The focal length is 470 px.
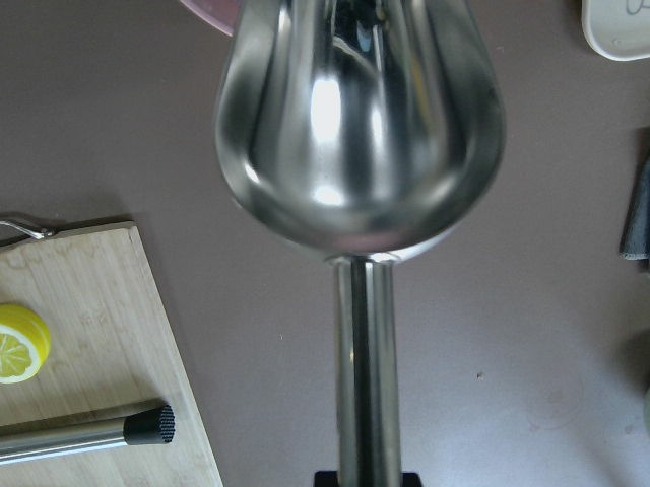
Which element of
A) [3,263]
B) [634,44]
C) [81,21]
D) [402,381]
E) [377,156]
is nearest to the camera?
[377,156]

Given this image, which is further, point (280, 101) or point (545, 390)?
point (545, 390)

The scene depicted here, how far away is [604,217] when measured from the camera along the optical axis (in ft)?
1.280

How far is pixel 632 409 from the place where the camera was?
1.569 feet

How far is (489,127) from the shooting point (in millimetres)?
110

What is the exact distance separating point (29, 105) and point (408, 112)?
32.9 centimetres

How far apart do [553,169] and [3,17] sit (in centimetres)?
40.8

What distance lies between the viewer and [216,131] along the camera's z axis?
4.64 inches

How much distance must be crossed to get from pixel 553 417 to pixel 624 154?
269 millimetres

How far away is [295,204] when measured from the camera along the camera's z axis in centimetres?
10.6

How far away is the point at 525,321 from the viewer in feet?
1.399

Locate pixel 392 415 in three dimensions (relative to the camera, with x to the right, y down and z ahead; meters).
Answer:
(0.014, 0.037, 0.101)

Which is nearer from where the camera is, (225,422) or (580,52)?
(580,52)

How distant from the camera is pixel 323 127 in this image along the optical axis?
3.97 inches

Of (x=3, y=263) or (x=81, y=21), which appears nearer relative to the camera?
(x=81, y=21)

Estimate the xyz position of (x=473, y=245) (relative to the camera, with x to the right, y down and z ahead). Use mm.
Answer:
(123, 3, 393)

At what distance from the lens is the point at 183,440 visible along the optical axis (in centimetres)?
43.7

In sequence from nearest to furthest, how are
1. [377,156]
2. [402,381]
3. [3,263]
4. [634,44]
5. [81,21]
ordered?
[377,156], [81,21], [634,44], [3,263], [402,381]

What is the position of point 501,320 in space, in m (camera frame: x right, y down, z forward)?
(0.158, 0.071, 0.424)

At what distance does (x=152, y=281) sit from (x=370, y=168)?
1.062ft

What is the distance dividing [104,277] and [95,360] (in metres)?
0.081

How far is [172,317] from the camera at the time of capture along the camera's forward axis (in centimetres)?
40.3

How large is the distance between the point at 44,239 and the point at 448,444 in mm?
418
